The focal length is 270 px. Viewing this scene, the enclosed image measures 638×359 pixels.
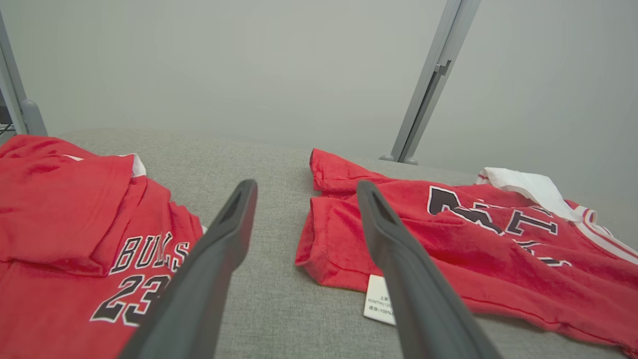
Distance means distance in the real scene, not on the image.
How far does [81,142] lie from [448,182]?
49.2 centimetres

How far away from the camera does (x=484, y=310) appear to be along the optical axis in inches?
7.78

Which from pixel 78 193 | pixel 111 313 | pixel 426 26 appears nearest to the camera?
pixel 111 313

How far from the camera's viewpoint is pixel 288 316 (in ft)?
0.588

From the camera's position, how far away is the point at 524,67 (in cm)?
60.8

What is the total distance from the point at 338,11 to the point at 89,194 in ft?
1.791

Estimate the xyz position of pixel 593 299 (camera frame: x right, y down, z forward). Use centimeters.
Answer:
(22.9, 10.0, 21.7)

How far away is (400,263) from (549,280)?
0.239m

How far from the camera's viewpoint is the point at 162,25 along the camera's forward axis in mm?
550

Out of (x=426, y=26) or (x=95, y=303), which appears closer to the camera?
(x=95, y=303)

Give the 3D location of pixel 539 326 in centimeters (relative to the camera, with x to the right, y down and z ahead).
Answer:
(16.4, 11.0, 19.7)

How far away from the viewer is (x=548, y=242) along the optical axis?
0.919ft

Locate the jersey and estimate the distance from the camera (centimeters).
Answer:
(483, 253), 22.5 centimeters

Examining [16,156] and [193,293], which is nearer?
[193,293]

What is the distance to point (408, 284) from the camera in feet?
0.218

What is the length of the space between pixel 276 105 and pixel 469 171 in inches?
22.18

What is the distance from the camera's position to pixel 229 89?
629mm

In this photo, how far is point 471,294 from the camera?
0.201m
